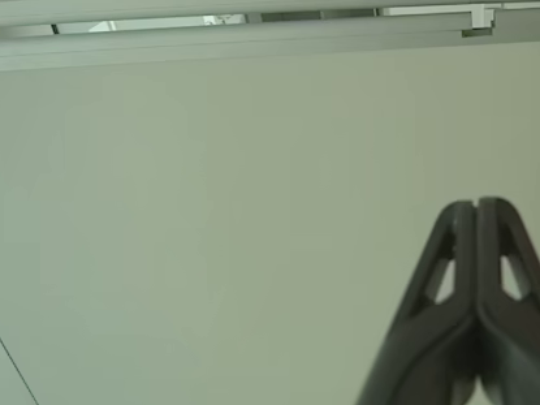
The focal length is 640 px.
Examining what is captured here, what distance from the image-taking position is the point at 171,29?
23.12 inches

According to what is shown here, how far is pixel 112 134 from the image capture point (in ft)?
2.164

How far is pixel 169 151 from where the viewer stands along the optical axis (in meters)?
0.653

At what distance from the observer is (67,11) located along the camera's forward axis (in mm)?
603

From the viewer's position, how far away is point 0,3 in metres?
0.614
